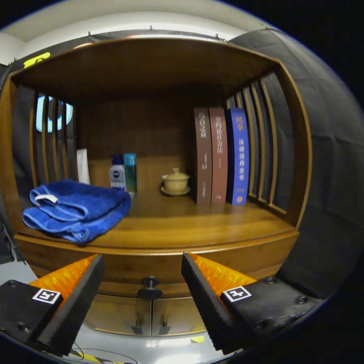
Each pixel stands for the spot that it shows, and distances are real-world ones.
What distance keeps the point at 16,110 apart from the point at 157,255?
4.254ft

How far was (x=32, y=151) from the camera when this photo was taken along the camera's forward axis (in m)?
0.243

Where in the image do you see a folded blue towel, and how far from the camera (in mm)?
(76, 209), 227 mm

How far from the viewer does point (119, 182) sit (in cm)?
47.4

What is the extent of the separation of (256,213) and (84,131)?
58.5 centimetres

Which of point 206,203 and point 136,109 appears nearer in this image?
point 206,203

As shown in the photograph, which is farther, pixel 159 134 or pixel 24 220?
pixel 159 134

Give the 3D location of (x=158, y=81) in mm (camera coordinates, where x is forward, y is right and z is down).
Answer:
(359, -41, -306)

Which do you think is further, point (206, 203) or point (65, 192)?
point (206, 203)

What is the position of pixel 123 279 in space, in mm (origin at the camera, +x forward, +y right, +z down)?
(200, -80, 172)

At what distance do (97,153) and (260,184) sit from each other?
50.5 centimetres

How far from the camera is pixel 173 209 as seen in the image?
36.6cm

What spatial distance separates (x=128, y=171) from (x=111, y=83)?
291 millimetres

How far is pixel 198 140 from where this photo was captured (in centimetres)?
37.8

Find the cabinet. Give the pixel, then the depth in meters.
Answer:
(149, 253), 0.202 meters

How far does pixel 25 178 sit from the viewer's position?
2.309 ft

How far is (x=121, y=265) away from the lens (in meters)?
0.196

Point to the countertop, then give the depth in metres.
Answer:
(179, 222), 0.297 metres

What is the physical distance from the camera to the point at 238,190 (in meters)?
0.396

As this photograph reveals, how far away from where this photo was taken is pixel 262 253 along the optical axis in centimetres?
22.3

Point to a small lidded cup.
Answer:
[176,181]
